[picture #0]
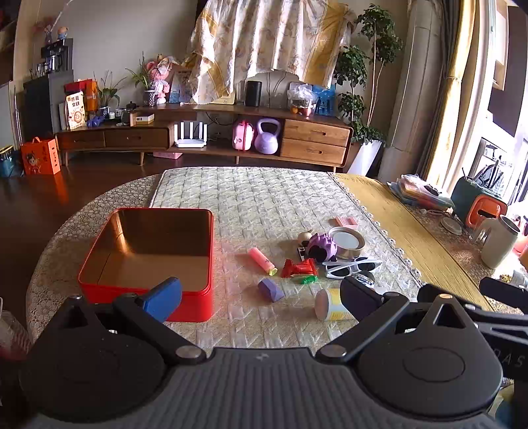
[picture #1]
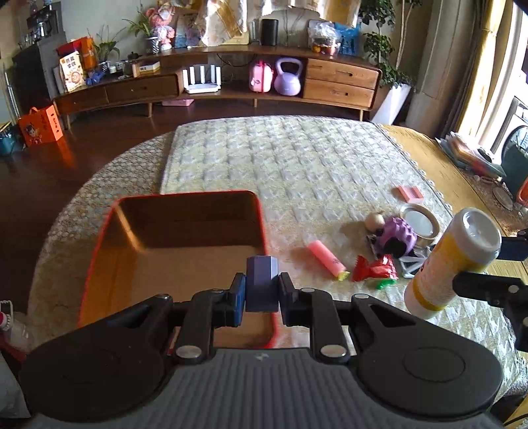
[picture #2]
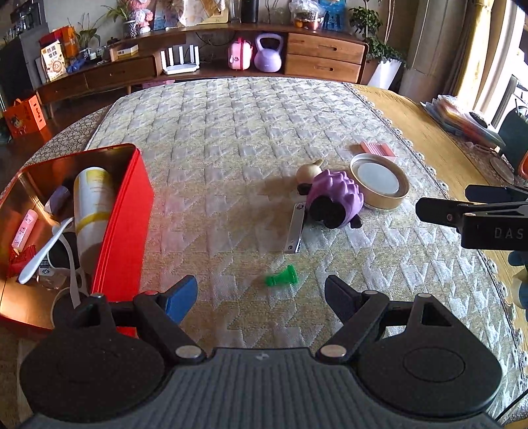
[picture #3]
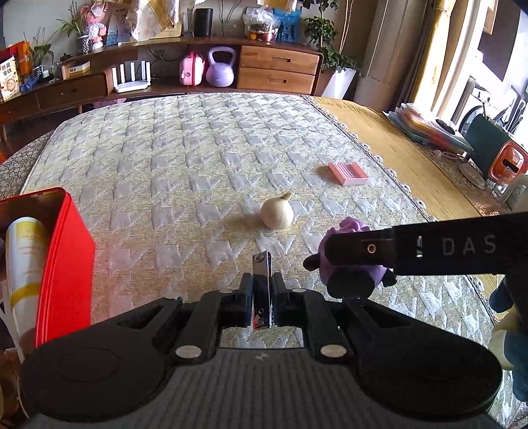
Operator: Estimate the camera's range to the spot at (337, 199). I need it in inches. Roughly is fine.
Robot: 11 inches
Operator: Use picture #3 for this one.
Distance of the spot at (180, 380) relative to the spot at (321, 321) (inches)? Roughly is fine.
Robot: 2 inches
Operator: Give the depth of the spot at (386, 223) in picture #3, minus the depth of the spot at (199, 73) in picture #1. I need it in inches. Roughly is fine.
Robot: -49 inches
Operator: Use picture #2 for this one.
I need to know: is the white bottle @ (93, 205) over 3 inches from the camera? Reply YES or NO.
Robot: YES
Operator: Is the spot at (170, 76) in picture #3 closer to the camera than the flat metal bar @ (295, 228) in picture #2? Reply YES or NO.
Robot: NO
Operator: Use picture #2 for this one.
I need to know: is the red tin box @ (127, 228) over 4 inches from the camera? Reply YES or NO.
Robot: YES
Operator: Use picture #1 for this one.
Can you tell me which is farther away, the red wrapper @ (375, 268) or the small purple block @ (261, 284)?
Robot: the red wrapper
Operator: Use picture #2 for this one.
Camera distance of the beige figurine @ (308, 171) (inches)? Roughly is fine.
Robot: 10 inches
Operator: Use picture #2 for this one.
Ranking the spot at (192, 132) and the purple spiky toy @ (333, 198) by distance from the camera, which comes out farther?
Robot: the spot at (192, 132)
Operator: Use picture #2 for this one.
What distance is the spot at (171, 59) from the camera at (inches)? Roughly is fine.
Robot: 54 inches
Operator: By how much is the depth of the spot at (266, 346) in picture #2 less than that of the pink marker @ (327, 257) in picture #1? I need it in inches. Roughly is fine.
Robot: 5 inches
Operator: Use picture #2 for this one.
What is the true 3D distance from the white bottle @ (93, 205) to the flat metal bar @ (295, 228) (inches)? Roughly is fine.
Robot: 7 inches
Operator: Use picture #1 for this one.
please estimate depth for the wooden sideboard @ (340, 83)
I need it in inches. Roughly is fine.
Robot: 55 inches
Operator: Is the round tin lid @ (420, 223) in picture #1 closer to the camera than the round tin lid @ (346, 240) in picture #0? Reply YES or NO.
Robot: YES
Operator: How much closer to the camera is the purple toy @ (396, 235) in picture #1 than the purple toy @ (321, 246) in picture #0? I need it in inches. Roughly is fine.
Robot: 5 inches
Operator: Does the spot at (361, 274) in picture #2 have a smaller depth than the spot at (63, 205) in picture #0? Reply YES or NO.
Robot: YES
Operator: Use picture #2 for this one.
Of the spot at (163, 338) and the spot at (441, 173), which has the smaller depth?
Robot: the spot at (163, 338)
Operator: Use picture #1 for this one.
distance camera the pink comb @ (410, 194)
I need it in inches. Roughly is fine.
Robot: 16 inches
